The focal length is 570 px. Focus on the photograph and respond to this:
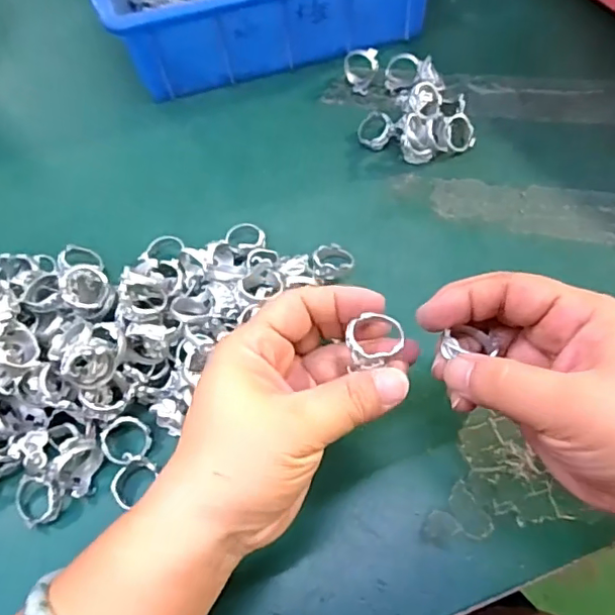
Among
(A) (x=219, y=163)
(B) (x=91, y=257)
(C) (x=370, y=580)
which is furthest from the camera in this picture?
(A) (x=219, y=163)

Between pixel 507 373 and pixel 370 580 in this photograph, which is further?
pixel 370 580

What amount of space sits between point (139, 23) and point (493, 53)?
26.5cm

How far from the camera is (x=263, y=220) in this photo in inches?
15.50

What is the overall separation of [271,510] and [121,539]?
0.190 feet

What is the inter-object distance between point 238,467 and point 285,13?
0.334 meters

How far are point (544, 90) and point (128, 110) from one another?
31.6cm

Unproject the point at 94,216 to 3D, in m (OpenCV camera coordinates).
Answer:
(-0.145, -0.061, 0.404)

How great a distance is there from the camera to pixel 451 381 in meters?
0.235

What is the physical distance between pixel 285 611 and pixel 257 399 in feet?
0.409

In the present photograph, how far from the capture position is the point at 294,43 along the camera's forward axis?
17.25 inches

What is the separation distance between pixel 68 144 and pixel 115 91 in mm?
62

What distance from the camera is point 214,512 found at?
0.699 feet

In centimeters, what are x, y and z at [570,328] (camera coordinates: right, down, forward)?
(10.4, 0.8, 21.9)

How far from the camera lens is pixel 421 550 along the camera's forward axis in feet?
0.920

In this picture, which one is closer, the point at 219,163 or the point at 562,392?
the point at 562,392

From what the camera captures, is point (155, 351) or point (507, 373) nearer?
point (507, 373)

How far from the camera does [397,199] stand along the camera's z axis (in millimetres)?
388

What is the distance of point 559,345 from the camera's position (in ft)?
0.734

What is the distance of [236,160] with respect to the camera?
16.55 inches

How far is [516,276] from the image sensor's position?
0.770 feet

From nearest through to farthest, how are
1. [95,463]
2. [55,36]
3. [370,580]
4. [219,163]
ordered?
[370,580], [95,463], [219,163], [55,36]

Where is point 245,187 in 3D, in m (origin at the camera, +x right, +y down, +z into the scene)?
(-0.042, -0.084, 0.409)
